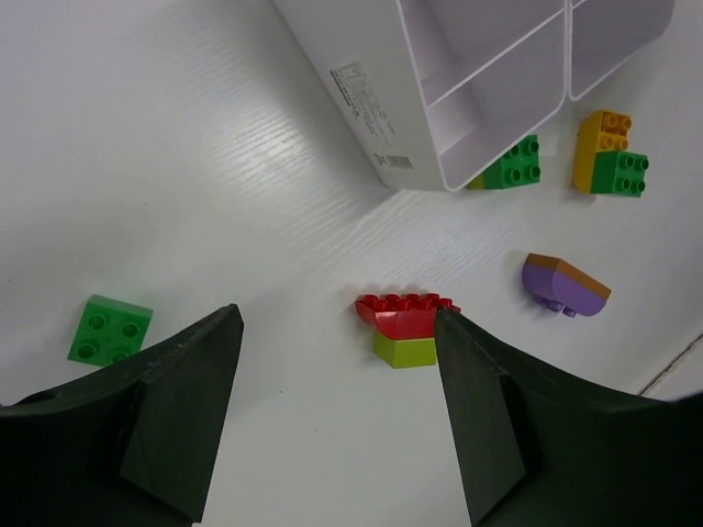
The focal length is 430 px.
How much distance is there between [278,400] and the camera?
281 millimetres

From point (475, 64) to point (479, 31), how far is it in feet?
0.187

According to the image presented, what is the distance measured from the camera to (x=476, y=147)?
0.265 meters

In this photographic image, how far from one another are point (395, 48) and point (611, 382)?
0.374 meters

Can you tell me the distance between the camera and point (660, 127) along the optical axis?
37.1cm

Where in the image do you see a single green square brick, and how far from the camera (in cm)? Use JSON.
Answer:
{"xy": [111, 331], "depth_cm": 22.2}

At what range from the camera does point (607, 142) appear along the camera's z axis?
32.7cm

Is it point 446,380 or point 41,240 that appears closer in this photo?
point 446,380

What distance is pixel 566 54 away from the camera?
22.1 cm

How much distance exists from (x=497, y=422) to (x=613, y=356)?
0.376m

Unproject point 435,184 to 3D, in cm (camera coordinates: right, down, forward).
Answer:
(4.2, -4.1, 22.6)

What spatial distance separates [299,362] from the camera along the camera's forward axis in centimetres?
28.3

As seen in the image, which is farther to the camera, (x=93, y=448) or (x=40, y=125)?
(x=40, y=125)

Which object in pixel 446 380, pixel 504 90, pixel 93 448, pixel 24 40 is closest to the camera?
pixel 93 448

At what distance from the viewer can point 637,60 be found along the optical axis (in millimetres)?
349

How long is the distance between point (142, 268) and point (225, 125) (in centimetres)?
9.3

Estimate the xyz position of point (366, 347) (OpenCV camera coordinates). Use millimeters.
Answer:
(7, 58, 299)

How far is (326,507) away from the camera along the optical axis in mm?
308
